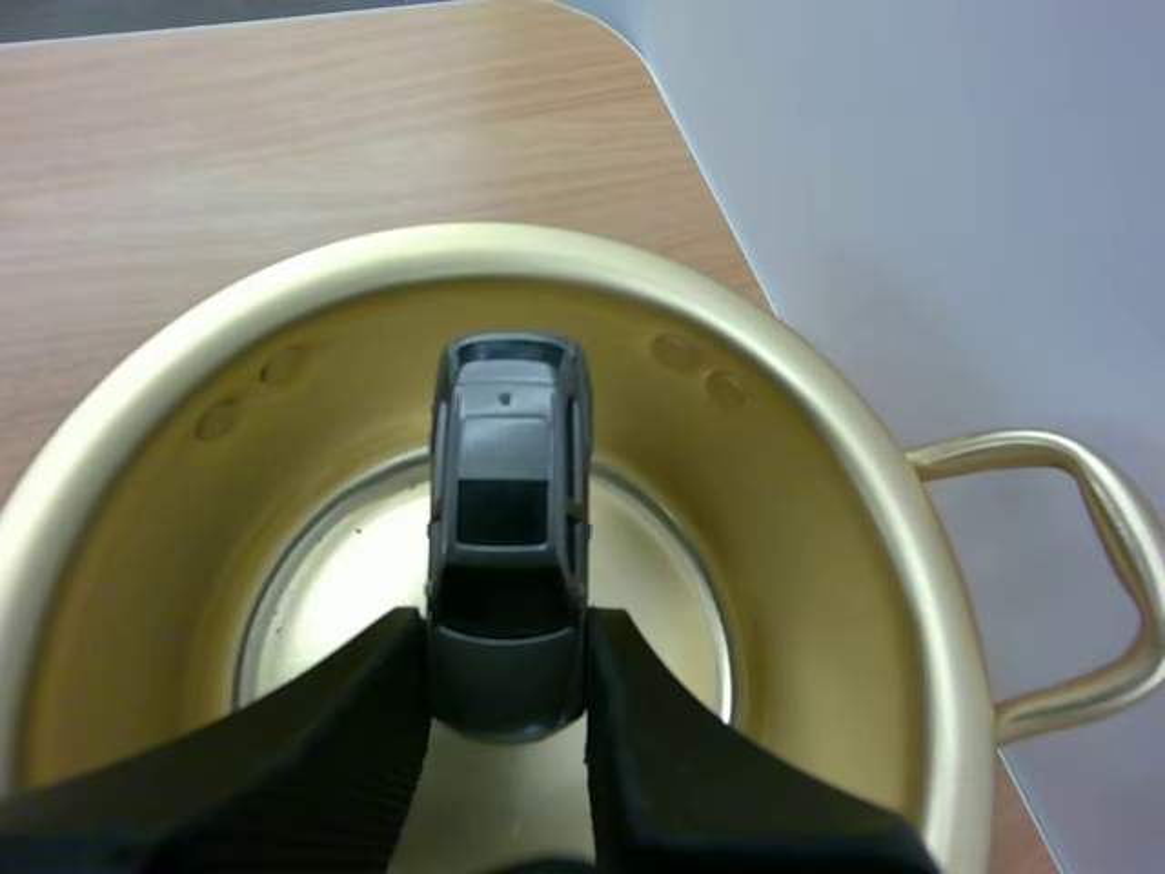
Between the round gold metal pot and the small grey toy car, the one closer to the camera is the small grey toy car.
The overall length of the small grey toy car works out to 7 cm.
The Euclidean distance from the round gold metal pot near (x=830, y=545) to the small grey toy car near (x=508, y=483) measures 7 cm.
